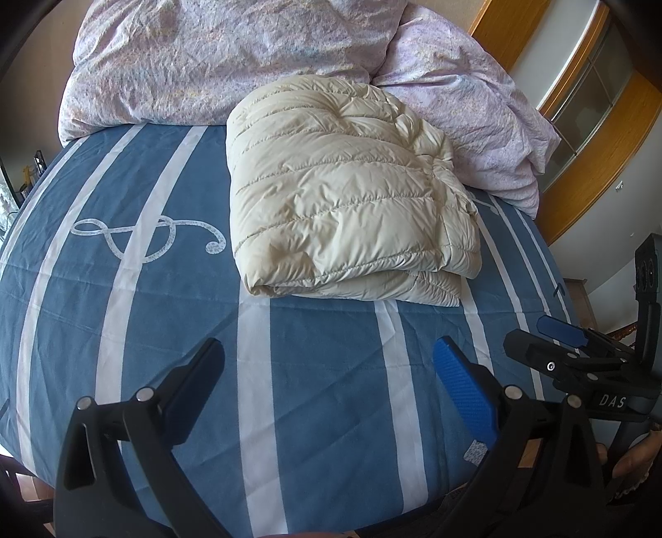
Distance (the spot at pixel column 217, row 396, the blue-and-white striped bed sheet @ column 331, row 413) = 0.094 m
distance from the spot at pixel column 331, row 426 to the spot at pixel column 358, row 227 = 0.165 m
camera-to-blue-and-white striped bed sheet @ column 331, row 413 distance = 0.190 m
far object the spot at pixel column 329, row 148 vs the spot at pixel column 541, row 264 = the spot at pixel column 541, row 264
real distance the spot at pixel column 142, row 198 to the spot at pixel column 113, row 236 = 0.063 m
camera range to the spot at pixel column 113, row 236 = 0.202 m
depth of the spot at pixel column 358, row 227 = 0.197 m
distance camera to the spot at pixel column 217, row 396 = 0.169 m
